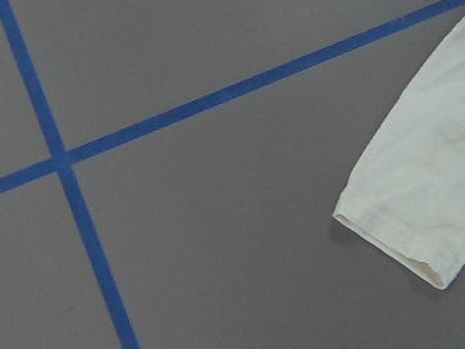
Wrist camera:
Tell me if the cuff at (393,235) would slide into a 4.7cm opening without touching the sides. Yes
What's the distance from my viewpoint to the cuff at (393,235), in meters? Around 0.412m
